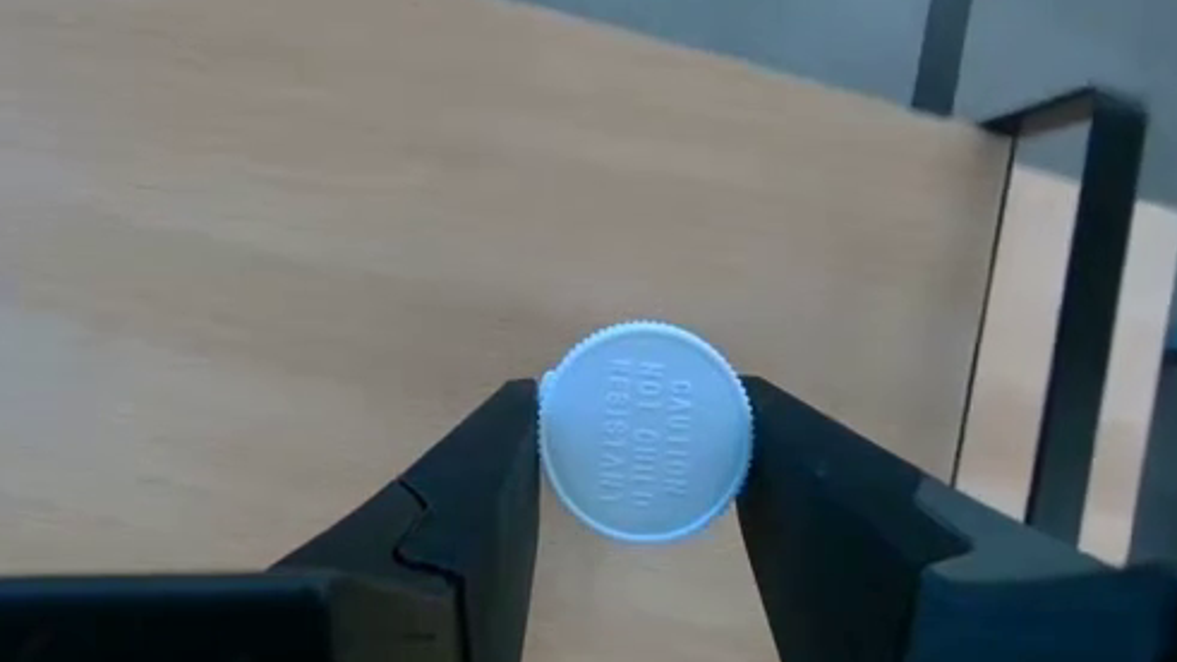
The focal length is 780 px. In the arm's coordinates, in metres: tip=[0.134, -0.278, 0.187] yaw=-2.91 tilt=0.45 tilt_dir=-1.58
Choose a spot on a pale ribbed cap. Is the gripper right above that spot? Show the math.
Pale ribbed cap: pixel (646, 432)
Where the gripper would land: (645, 409)
Offset right in the picture ≈ -0.003 m
Offset up in the picture ≈ -0.001 m
Picture right, in the arm's axes = (cos(yaw), sin(yaw)) = (cos(-2.91), sin(-2.91)) = (-0.973, -0.230)
Picture up, in the arm's axes = (-sin(yaw), cos(yaw)) = (0.230, -0.973)
Move = offset right * picture right + offset up * picture up = -0.003 * (-0.973, -0.230) + (-0.001) * (0.230, -0.973) = (0.003, 0.002) m
New position = tip + move = (0.134, -0.278) + (0.003, 0.002) = (0.137, -0.276) m
Length of the move = sqrt(0.003^2 + 0.002^2) = 0.004 m
Lined up (within 0.02 m)? 0.004 < 0.02, so yes
